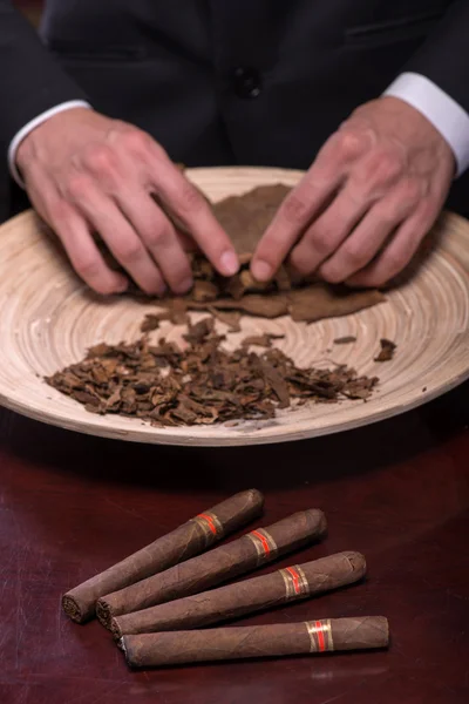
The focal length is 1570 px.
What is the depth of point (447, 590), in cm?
82.7
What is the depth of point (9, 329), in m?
1.014
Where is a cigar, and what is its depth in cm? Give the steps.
Position in the image: (257, 642)
Opposite edges: (126, 651), (388, 630)
Size in the image = √((388 − 126)² + (651 − 630)²) = 263 px
Real size ≈ 13.2 cm
Distance = focal length × real size / size in the image = 1570 × 13.2 / 263 = 78.8 cm
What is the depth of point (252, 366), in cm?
98.4
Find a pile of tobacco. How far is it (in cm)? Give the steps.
Position in the image: (199, 380)
Opposite edges: (47, 378), (375, 383)
Size in the image = √((375 − 47)² + (383 − 378)²) = 328 px
Real size ≈ 20.1 cm
Distance = focal length × real size / size in the image = 1570 × 20.1 / 328 = 96.2 cm
